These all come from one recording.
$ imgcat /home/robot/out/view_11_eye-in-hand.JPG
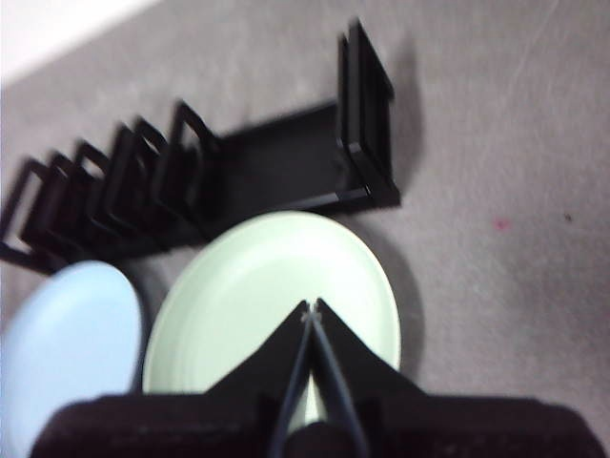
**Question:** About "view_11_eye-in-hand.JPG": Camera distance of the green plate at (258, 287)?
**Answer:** 13.8 inches

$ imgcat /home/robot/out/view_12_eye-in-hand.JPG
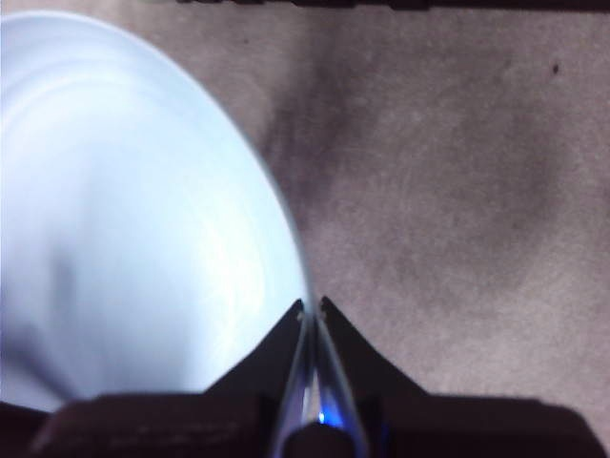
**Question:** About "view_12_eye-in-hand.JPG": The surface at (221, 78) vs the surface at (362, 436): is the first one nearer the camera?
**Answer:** no

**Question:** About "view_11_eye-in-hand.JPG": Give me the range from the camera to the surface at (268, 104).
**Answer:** 17.5 inches

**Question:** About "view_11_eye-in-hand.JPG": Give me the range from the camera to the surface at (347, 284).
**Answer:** 12.0 inches

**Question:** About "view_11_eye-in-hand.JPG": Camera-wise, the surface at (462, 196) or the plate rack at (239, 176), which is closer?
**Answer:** the surface at (462, 196)

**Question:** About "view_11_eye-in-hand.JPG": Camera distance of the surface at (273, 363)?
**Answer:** 3.5 inches

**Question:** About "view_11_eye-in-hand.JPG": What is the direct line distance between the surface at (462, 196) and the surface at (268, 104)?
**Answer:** 9.2 inches

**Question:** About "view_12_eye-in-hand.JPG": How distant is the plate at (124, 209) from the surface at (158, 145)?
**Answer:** 1.4 inches

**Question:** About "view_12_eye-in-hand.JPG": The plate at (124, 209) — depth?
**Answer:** 7.8 inches

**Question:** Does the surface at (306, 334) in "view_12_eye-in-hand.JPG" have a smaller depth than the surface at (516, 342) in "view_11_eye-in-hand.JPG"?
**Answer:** yes

